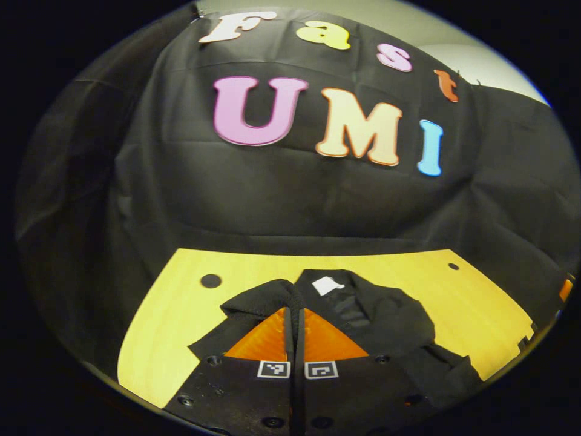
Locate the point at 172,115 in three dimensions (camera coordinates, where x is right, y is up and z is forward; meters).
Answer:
(-0.428, 0.415, 0.498)

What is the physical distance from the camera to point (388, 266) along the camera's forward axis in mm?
501

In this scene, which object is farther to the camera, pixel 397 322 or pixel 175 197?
pixel 175 197

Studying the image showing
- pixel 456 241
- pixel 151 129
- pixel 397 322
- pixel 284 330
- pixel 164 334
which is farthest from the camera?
pixel 456 241

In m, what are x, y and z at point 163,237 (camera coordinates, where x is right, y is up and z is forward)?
(-0.513, -0.088, 0.651)

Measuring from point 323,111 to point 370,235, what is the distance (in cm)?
56.8

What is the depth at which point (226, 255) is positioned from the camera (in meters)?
0.494

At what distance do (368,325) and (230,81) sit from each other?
0.848 m

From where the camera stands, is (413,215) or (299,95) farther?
(413,215)

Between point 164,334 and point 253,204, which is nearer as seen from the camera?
point 164,334

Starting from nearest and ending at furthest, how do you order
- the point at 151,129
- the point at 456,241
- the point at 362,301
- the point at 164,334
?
the point at 164,334
the point at 362,301
the point at 151,129
the point at 456,241

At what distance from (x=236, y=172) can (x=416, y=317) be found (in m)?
0.656

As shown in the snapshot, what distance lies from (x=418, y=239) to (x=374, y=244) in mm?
245

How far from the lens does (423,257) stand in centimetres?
55.2

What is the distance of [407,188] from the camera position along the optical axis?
2.145ft

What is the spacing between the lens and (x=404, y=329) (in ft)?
0.804

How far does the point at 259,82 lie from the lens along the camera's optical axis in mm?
481

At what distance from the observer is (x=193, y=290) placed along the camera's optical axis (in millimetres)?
341

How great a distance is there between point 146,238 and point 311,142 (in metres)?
0.729

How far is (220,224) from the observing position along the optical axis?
0.653 m

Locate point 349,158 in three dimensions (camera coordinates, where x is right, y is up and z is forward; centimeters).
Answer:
(19.6, 22.6, 59.5)

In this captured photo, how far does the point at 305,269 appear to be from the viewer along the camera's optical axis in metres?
0.476

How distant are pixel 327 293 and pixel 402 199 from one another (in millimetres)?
549
